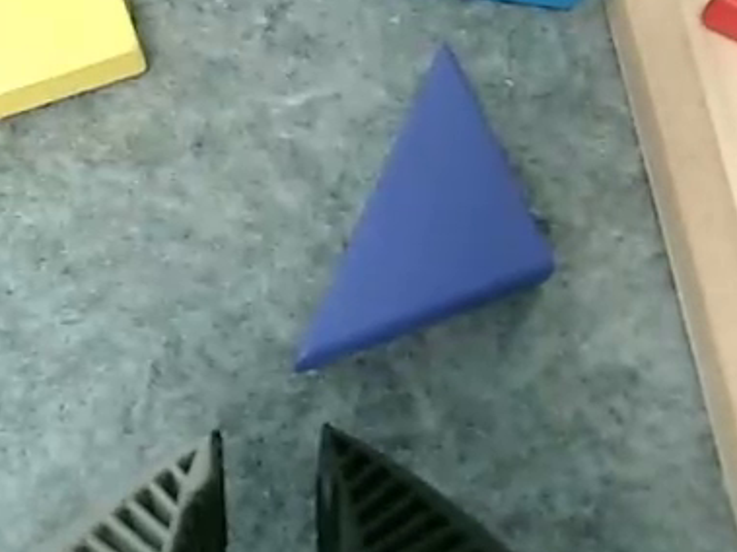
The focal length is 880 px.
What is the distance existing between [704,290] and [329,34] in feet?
0.27

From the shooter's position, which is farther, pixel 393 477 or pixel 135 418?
pixel 135 418

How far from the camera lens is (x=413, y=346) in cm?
14.9

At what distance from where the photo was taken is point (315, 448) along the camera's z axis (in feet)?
0.47

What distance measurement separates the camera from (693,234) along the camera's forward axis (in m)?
0.15

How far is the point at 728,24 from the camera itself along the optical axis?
0.536 ft

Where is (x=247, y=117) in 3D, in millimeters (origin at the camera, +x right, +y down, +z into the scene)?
(-22, -29, 162)

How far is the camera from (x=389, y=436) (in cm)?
14.4

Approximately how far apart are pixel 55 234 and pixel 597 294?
3.75 inches

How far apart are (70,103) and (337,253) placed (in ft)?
0.19

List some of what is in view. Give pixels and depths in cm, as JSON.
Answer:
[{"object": "dark-blue triangle", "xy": [434, 220], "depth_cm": 14.9}]

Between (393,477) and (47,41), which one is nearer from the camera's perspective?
(393,477)

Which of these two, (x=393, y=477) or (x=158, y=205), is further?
(x=158, y=205)

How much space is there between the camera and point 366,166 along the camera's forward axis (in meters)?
0.16

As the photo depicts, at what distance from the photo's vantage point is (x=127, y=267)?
15.2cm

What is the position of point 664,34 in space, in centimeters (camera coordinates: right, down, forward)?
(5.3, -4.3, 16.4)

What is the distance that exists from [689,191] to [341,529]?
0.282 feet

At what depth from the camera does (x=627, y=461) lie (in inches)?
5.69
